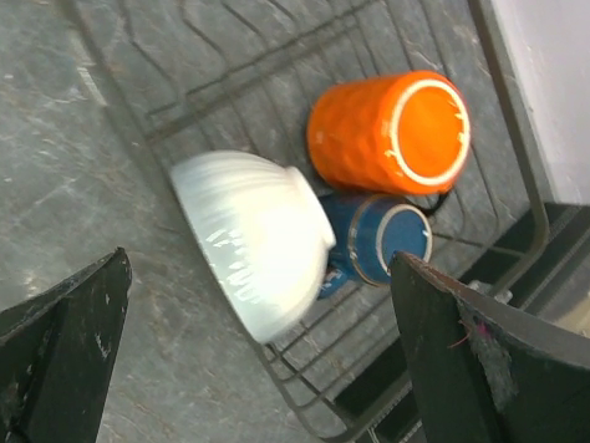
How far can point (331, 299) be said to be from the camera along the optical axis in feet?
1.406

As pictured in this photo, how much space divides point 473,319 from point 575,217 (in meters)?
0.499

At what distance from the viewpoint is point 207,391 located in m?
0.375

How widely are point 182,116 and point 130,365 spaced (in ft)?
0.591

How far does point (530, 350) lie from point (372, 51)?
39.2 cm

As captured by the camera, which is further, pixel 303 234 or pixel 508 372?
pixel 303 234

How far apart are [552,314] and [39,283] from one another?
1.479 ft

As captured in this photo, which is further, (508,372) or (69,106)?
(69,106)

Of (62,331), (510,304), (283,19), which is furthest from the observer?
(510,304)

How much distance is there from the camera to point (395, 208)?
323 millimetres

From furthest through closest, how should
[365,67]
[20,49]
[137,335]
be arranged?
[365,67], [137,335], [20,49]

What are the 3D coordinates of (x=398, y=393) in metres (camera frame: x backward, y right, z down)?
(-0.319, 0.066, 0.109)

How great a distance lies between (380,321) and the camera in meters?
0.463

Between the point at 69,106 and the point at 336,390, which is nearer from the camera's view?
the point at 69,106

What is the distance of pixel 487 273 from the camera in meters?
0.500

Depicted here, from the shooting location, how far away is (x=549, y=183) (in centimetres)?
59.4

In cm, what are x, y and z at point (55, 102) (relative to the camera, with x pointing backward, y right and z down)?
(-29.7, -15.3, -7.6)

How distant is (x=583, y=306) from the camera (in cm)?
51.6

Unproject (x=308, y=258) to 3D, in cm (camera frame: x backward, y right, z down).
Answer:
(-26.4, 0.7, 1.9)

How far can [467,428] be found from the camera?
3.87 inches

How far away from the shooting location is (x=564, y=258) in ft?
1.579

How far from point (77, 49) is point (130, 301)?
0.568 feet

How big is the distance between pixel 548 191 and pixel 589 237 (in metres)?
0.107
